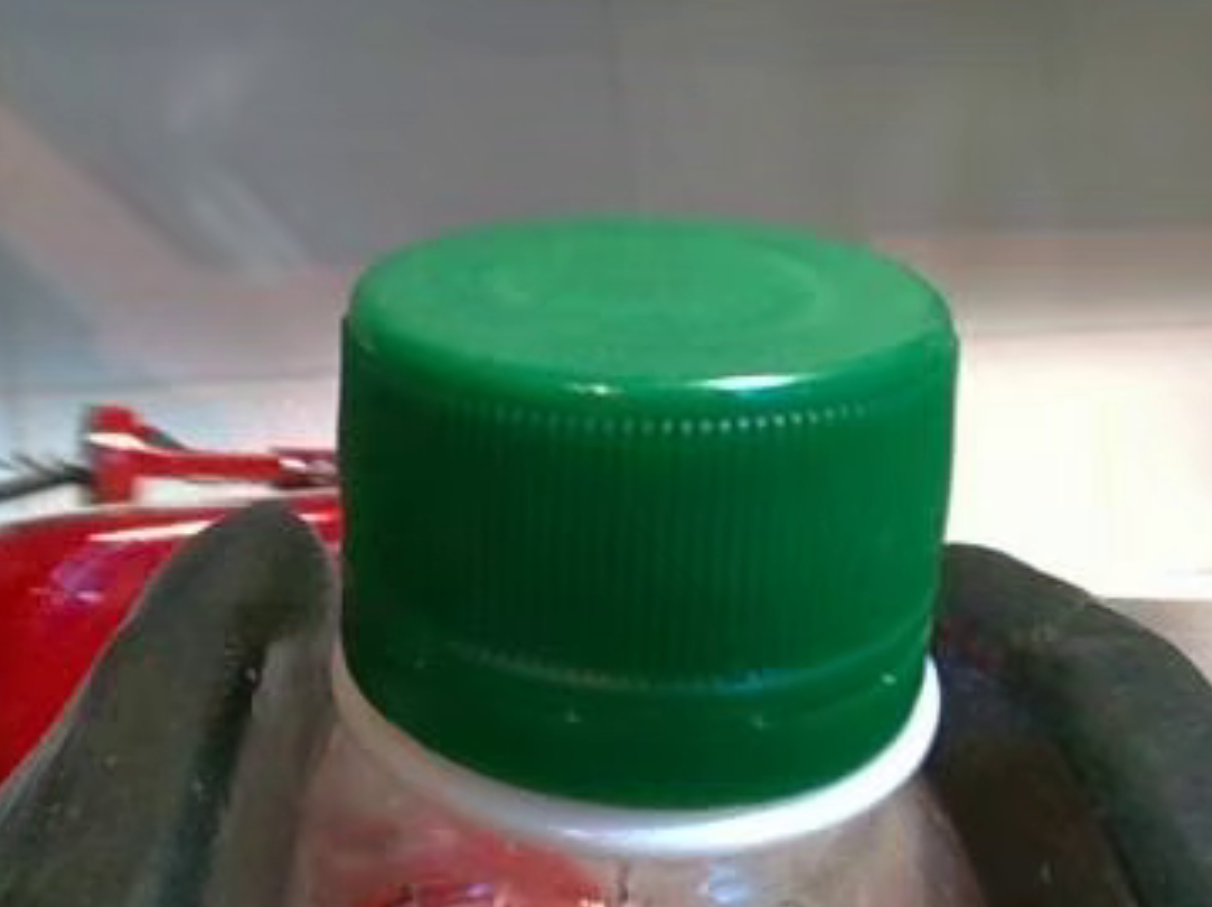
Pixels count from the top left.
<question>Ignore everything else; how wide is the ribbed green cap (centimetres)?</question>
<answer>3.0</answer>
